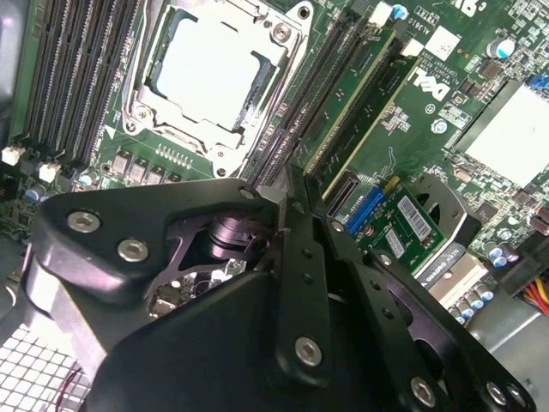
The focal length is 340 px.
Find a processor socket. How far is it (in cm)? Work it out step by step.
Location: (224, 59)
Opposite edges: (154, 36), (279, 98)
Size in pixels = sqrt((279 - 154)^2 + (98 - 36)^2) = 140 px
True size ≈ 6.8 cm
Depth = focal length * true size / size in pixels = 340 * 6.8 / 140 = 16.5 cm
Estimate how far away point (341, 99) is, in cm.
16.6
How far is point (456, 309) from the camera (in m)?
0.24
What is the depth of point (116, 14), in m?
0.16
